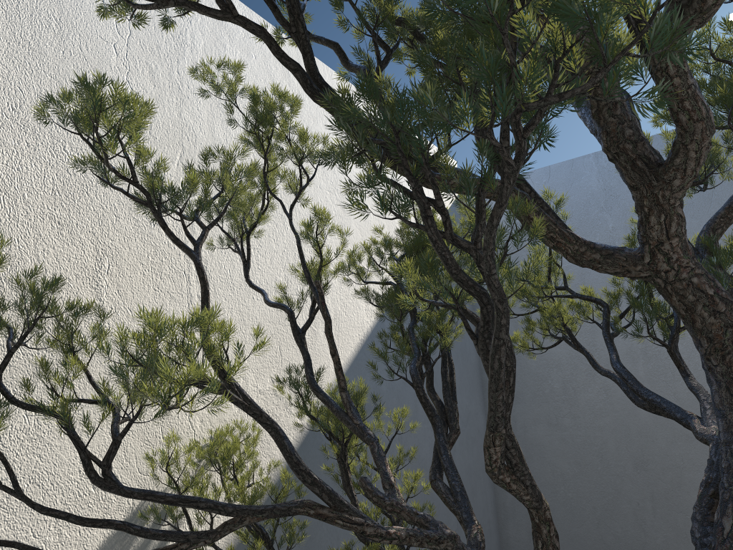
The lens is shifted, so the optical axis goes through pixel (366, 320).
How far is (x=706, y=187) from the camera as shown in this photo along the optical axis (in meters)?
1.95

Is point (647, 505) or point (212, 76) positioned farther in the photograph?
point (647, 505)

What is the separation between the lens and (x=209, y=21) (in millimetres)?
2730

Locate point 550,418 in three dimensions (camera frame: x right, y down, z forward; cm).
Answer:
(126, 67, 436)

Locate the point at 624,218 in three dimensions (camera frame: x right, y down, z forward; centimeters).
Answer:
(172, -68, 422)

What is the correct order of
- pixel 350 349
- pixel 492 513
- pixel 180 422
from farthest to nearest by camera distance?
pixel 492 513 → pixel 350 349 → pixel 180 422

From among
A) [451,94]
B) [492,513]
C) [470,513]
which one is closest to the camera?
[451,94]

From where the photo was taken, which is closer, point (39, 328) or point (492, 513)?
point (39, 328)

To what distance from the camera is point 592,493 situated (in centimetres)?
416

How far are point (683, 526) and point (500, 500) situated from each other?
1.17 meters

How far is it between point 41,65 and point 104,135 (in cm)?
103

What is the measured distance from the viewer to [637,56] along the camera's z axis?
68cm

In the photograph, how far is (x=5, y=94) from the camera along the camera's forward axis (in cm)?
189

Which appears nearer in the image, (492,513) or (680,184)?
(680,184)

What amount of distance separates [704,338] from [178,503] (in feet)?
3.86

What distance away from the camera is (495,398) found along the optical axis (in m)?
1.08

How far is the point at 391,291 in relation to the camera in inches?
80.7

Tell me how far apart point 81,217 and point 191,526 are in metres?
1.04

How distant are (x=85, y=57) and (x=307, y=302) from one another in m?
1.35

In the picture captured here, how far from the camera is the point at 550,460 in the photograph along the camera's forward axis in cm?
433

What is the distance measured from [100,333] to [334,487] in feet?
5.67

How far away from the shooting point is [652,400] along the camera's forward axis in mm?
1747

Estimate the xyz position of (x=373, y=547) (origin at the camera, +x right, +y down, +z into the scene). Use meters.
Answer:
(0.02, 0.66, 1.85)
